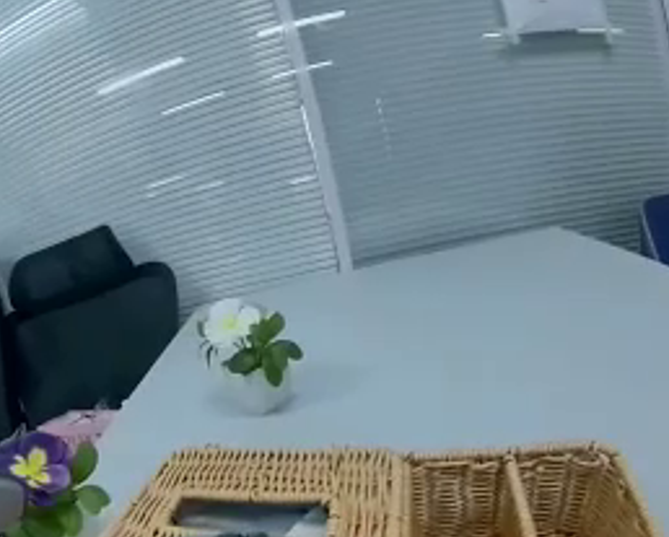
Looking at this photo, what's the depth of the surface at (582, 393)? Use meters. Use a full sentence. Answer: In camera coordinates, the surface at (582, 393) has a depth of 0.390 meters.
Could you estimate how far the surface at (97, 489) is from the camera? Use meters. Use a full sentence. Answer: The camera sees the surface at (97, 489) at a depth of 0.240 meters.
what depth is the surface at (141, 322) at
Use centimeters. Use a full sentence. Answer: The surface at (141, 322) lies at roughly 88.4 centimeters from the camera.
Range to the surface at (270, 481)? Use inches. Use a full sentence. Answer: The surface at (270, 481) lies at roughly 8.4 inches from the camera.
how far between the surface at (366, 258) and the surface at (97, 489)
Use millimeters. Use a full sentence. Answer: The Euclidean distance from the surface at (366, 258) to the surface at (97, 489) measures 887 millimeters.
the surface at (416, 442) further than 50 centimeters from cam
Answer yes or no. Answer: No
